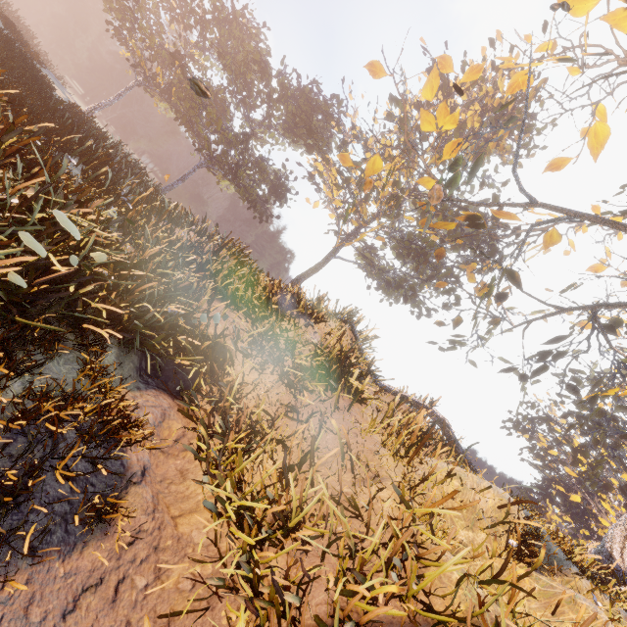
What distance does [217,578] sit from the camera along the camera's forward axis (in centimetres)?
396

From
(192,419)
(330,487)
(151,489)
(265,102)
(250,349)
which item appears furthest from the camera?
(265,102)

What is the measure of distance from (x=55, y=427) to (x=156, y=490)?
193 centimetres

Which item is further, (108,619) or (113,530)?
(113,530)

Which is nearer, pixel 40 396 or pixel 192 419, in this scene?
pixel 40 396

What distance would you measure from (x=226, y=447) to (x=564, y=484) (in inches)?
1735

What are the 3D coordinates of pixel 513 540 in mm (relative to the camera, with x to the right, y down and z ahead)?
(4164, 4714, 6516)

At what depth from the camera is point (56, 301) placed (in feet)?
17.9

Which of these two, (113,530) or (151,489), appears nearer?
(113,530)

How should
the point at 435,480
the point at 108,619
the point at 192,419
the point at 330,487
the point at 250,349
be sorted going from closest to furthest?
the point at 108,619
the point at 330,487
the point at 192,419
the point at 435,480
the point at 250,349

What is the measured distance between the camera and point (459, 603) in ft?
13.5

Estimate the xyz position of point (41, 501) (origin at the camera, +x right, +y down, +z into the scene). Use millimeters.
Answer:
(-3003, 2072, 3463)

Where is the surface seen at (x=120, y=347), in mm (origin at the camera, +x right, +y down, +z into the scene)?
(-4133, 726, 6730)

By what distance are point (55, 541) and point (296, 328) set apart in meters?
7.39

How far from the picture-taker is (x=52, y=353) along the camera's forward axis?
14.8ft

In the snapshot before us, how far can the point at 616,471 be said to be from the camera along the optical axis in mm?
23516

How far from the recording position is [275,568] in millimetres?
4094

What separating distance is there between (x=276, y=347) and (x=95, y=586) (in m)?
6.12

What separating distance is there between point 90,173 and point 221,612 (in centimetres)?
1305

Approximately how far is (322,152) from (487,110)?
47.4ft

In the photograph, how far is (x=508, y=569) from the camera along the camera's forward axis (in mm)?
6203

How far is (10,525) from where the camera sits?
319 centimetres

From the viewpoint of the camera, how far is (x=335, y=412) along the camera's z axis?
8148 mm
